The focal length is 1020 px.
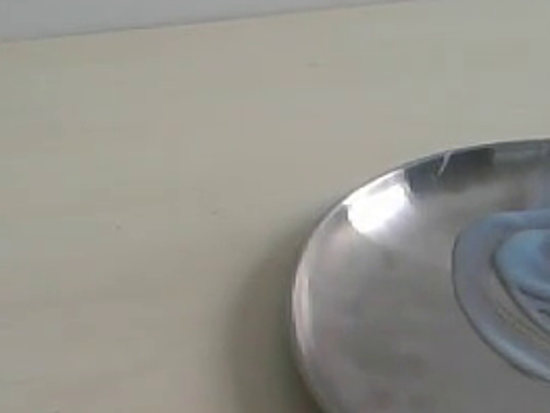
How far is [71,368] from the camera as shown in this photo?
385 millimetres

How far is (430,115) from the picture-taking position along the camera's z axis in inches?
21.89

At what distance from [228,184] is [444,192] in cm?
10.2

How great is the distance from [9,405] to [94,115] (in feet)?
0.74

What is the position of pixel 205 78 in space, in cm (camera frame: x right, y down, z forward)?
(-4.1, -7.4, 59.7)

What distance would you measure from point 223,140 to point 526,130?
0.15 metres

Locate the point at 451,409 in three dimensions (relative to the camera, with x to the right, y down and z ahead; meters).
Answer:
(0.062, 0.072, 0.366)

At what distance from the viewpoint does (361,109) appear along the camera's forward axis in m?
0.56

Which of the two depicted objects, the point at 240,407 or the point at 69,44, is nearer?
the point at 240,407

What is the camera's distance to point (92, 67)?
609 mm

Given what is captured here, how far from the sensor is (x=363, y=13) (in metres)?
0.67

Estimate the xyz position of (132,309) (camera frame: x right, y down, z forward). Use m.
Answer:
(-0.059, 0.042, 0.416)

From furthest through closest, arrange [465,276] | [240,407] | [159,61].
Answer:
[159,61] > [465,276] > [240,407]

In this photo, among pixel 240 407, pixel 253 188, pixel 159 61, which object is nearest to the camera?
pixel 240 407

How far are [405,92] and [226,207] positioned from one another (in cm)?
14.9

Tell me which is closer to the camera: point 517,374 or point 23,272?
point 517,374

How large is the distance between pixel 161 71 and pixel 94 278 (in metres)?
0.20

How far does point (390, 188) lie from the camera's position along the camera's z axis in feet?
1.53

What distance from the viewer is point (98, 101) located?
57.3cm

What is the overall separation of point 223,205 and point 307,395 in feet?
0.44

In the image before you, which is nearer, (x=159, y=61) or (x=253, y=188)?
(x=253, y=188)

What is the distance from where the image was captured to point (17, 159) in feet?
1.70

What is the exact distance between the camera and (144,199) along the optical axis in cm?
48.6
